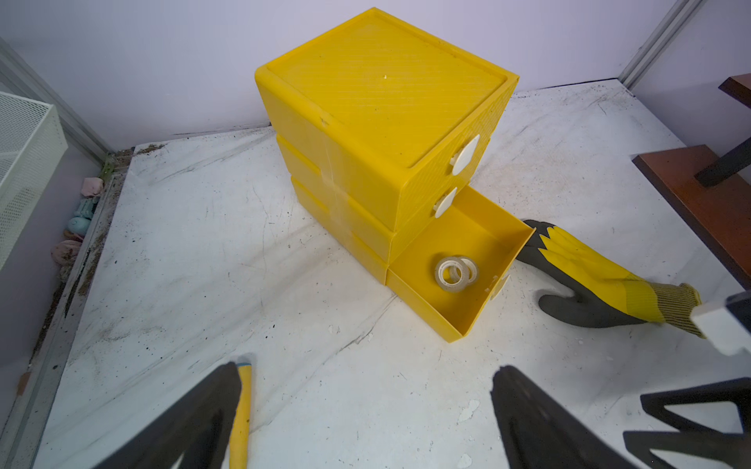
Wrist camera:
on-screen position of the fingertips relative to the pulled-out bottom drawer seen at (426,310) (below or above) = Below.
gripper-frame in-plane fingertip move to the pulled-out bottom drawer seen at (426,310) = Right 2.9 inches and down 5.9 inches.
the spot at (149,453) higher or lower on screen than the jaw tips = Lower.
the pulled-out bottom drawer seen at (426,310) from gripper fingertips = 10.1 inches.
